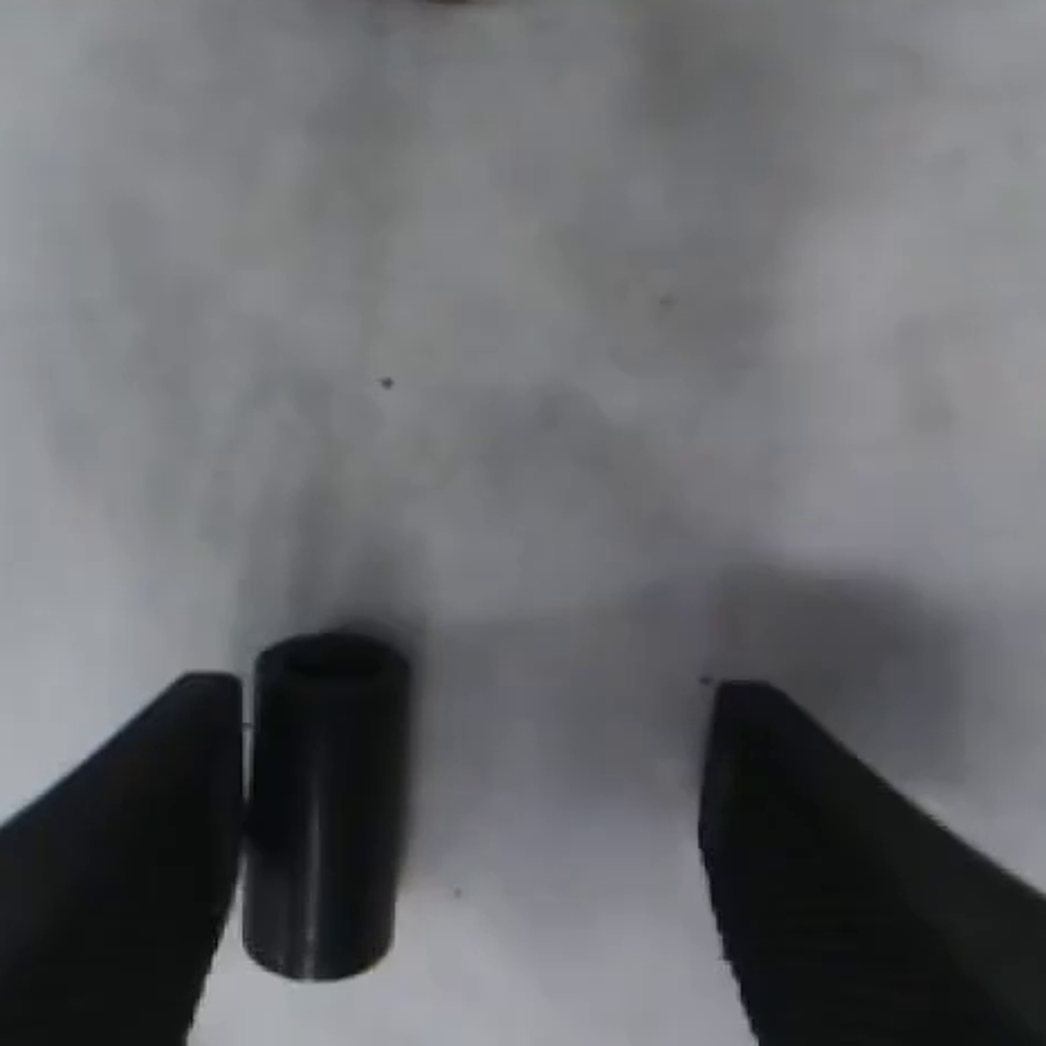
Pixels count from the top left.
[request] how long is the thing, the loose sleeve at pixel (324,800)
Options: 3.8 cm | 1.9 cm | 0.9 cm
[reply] 3.8 cm
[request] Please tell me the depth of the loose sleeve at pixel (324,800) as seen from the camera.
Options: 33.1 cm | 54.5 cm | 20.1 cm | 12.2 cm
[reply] 12.2 cm
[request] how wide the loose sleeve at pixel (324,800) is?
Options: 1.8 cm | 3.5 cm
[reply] 1.8 cm
